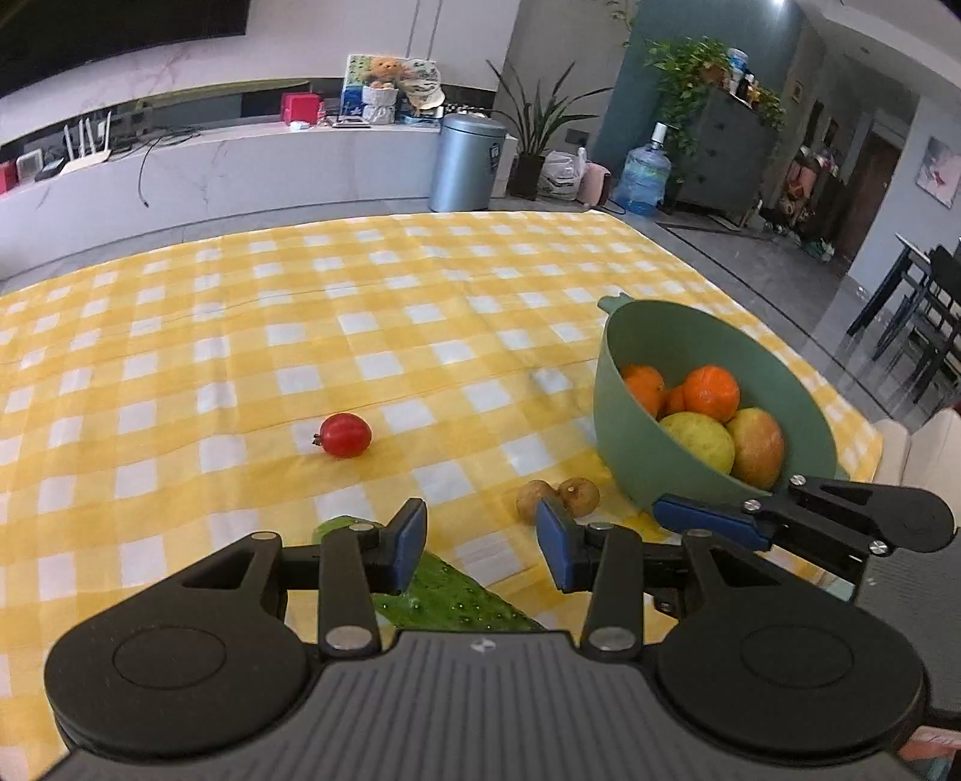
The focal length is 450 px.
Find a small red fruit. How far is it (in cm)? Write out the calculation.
Pixel: (345, 434)
Opposite edges: (321, 422), (366, 449)
Apparent size = √((366 − 321)² + (449 − 422)²) = 52 px
Physical size ≈ 3.1 cm
Depth = focal length × physical size ÷ apparent size = 450 × 3.1 ÷ 52 = 26.8 cm
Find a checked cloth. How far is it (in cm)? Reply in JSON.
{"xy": [360, 301], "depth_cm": 38.4}
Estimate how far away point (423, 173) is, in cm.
164.1
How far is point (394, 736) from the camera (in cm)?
3.9
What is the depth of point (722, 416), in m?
0.283
